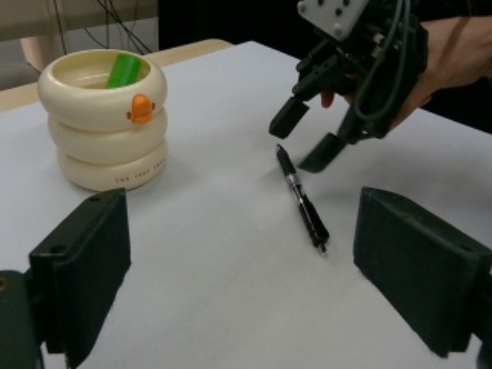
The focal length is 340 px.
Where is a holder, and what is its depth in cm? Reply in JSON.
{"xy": [105, 116], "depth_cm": 24.5}
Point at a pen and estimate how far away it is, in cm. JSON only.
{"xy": [303, 202], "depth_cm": 30.4}
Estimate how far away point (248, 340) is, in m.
0.21
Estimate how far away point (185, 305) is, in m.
0.23
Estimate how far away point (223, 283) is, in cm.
24.4
